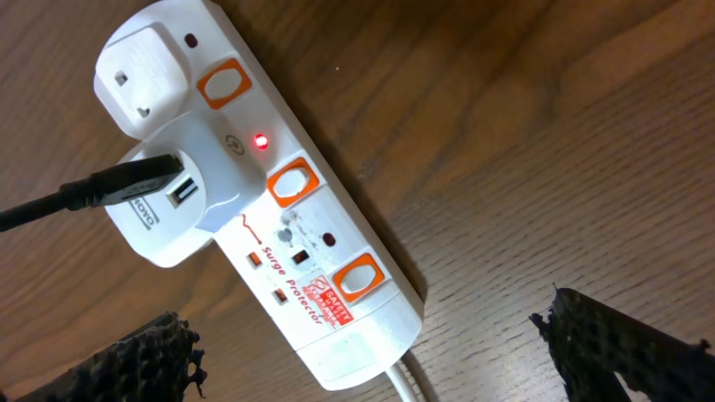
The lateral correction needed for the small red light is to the left.
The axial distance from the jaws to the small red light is 3 inches.
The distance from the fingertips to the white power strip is 3 inches.
